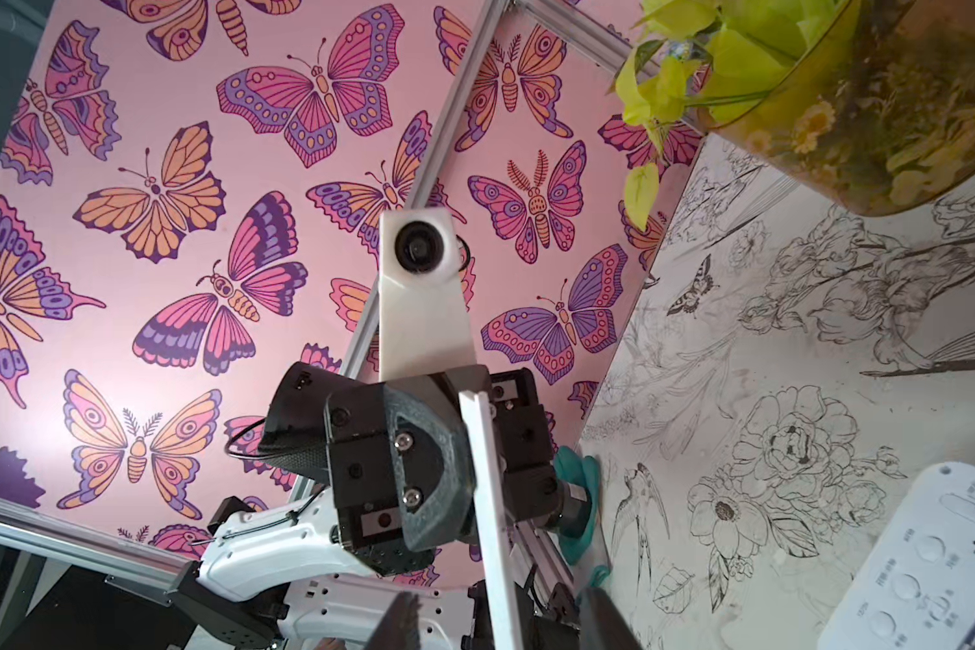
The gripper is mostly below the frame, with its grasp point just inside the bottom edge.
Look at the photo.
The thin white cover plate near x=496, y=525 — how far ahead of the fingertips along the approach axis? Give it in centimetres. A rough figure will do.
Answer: about 2 cm
